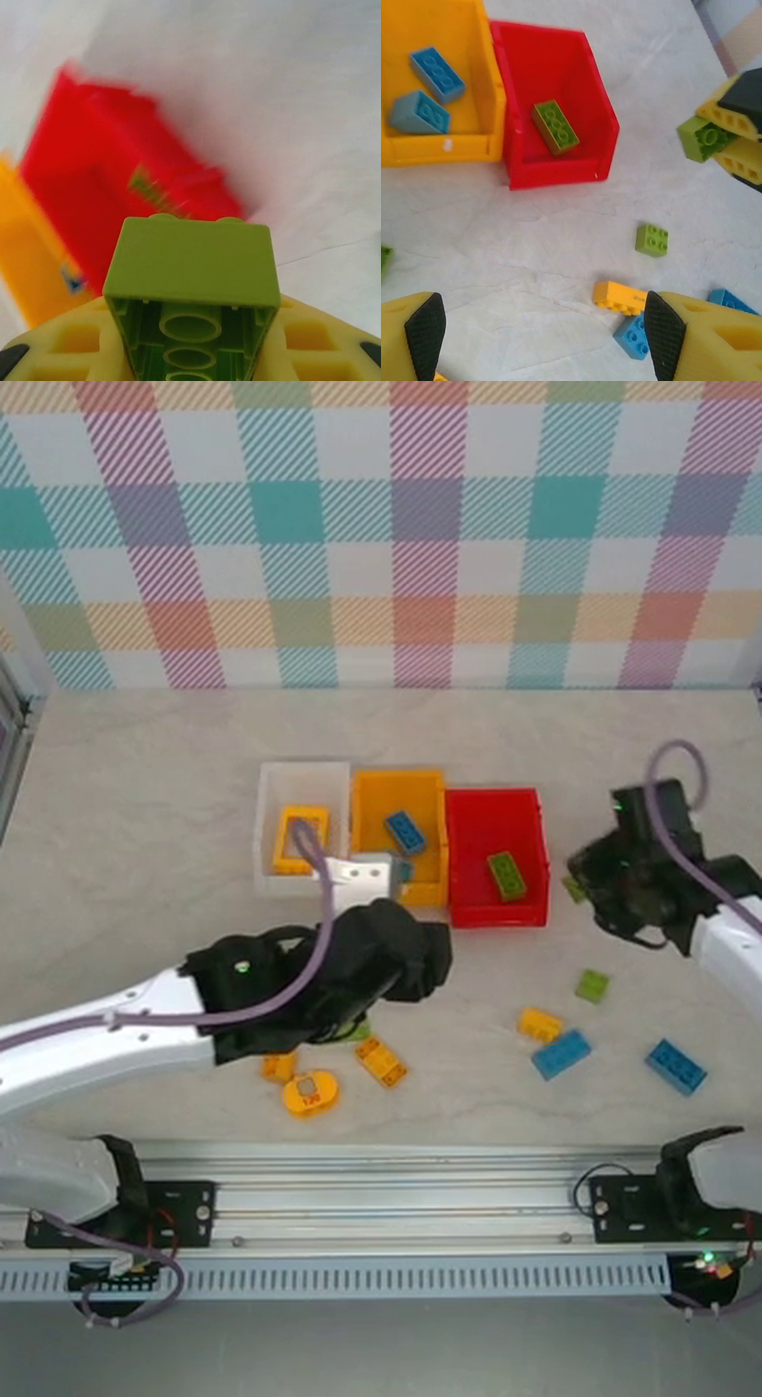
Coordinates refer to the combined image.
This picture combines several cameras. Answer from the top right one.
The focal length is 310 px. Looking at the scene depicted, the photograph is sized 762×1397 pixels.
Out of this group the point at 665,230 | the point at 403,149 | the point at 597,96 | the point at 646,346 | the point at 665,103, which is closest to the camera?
the point at 403,149

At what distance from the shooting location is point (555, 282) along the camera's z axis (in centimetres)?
32.9

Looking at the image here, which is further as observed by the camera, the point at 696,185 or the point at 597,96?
the point at 696,185

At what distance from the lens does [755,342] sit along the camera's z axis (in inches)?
2.81

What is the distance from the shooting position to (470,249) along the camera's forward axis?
11.99 inches

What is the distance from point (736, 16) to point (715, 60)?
130 millimetres

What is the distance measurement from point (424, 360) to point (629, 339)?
28.2 cm

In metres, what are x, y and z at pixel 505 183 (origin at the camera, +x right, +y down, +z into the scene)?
(-0.075, -0.008, 0.348)

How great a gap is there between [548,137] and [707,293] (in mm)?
280

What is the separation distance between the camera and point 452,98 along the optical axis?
34.6 centimetres

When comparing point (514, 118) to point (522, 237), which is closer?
point (514, 118)

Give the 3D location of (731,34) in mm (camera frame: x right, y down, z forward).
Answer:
(338, -333, 691)

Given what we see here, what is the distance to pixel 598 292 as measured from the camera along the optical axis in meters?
0.336

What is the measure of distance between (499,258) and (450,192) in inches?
3.37

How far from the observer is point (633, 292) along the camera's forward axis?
1.076 feet

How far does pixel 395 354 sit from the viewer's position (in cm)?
6.1

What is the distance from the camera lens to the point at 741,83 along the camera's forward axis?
23.6 centimetres
